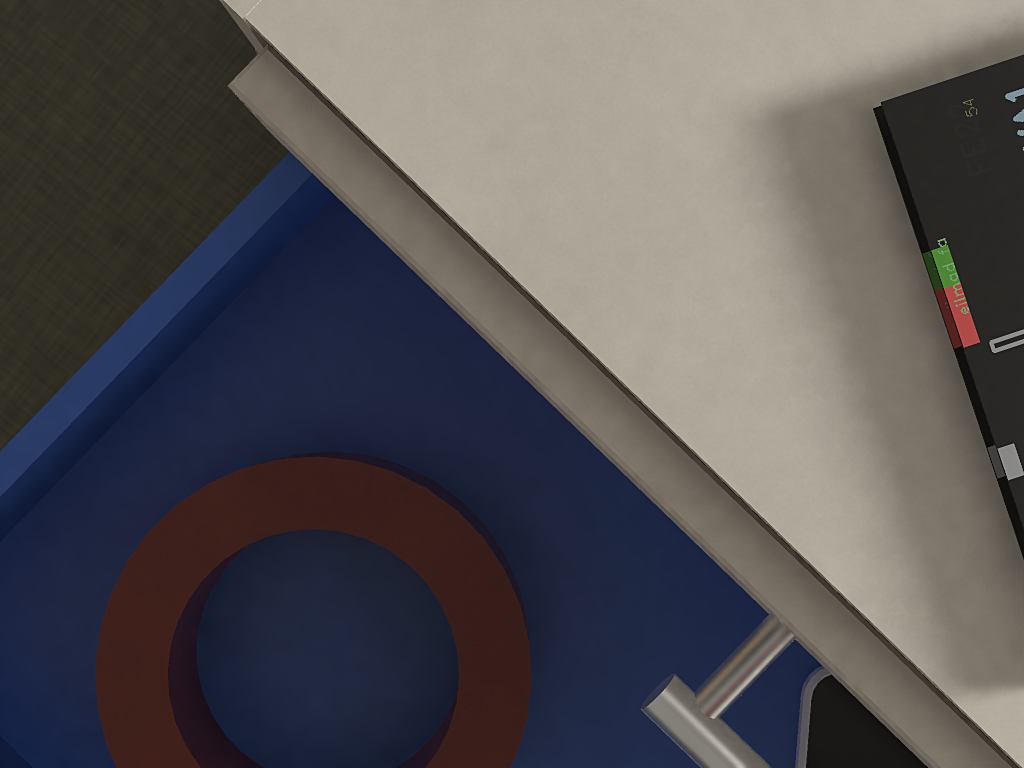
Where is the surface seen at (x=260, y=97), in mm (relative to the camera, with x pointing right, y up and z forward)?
(-51, 58, 412)

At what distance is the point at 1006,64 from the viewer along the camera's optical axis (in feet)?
1.284

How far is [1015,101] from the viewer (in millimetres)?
391

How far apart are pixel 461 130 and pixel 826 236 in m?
0.075

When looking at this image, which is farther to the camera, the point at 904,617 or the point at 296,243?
the point at 296,243

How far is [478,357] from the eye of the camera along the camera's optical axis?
1.886ft

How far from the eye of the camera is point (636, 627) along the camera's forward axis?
575 millimetres

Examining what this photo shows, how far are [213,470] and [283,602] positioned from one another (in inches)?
1.67

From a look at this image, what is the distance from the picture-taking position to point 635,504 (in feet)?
1.886

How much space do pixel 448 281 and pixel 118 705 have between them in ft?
0.589

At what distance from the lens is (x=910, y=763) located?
566mm

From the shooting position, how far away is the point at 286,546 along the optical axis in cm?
57.5

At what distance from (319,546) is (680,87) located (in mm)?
222

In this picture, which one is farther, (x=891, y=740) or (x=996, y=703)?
(x=891, y=740)

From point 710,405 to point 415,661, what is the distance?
0.659 ft

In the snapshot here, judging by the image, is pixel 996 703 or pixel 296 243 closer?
pixel 996 703

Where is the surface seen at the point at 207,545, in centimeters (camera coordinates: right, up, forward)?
(-7.9, -4.2, 52.7)

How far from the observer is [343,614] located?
575mm

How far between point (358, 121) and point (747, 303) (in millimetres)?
85

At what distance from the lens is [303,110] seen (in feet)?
1.350

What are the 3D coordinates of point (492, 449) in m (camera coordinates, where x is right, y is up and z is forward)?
(-0.006, -0.019, 0.575)
